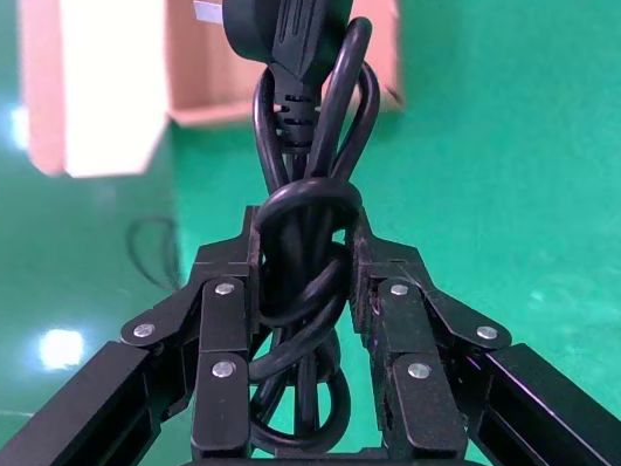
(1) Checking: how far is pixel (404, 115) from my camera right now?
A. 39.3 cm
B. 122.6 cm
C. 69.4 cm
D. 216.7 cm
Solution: A
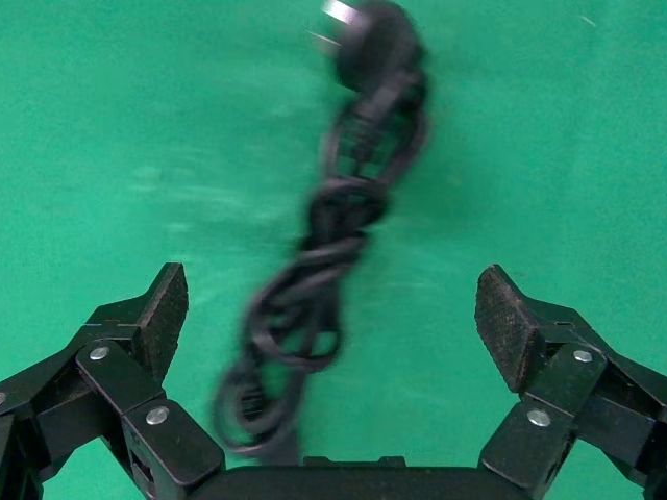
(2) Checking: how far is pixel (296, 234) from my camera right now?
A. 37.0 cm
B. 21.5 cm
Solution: B
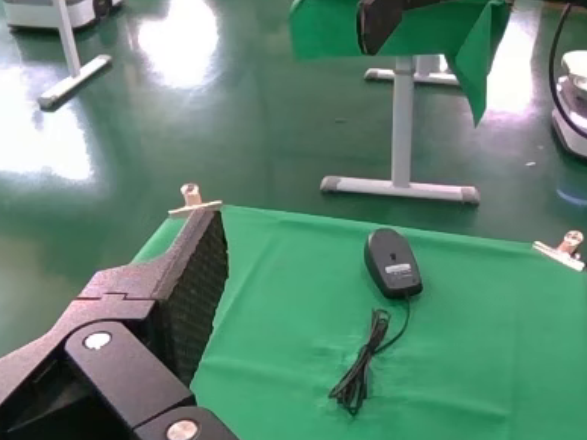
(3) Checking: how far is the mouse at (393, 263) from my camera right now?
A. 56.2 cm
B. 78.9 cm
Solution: B
